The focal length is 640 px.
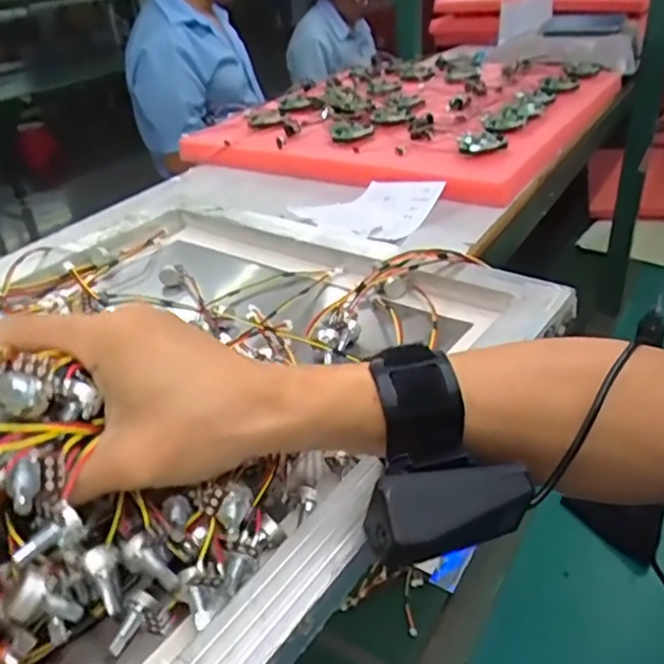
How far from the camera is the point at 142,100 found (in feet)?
4.756

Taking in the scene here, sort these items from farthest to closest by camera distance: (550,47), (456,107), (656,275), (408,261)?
(656,275) → (550,47) → (456,107) → (408,261)

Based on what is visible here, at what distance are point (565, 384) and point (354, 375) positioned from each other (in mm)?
97

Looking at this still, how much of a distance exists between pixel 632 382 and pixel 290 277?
31.5 cm

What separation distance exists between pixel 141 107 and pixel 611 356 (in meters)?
1.396

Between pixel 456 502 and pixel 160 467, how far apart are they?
0.120 meters

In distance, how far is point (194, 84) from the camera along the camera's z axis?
148.4cm

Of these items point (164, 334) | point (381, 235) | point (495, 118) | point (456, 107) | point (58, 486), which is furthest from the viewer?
point (456, 107)

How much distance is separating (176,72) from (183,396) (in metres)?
1.382

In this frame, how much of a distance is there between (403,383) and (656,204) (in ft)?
5.161

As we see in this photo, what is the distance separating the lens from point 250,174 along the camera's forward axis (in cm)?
76.5

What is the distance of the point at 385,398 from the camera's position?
0.271 metres

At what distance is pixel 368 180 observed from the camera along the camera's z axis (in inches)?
27.72

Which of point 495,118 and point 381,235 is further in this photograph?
point 495,118

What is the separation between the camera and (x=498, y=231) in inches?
23.01

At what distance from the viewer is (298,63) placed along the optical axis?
2.097 m

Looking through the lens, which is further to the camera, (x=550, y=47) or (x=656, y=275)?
(x=656, y=275)

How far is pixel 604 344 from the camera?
30.5 centimetres

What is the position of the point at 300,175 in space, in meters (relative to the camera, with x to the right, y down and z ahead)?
(-0.037, -0.184, 0.751)

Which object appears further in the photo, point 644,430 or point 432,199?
point 432,199

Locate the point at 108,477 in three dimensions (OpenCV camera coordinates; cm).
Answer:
(-8.5, 5.6, 24.3)

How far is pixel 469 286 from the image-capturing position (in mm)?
469

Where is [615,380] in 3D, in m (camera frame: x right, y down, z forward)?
(0.129, 0.022, 0.287)
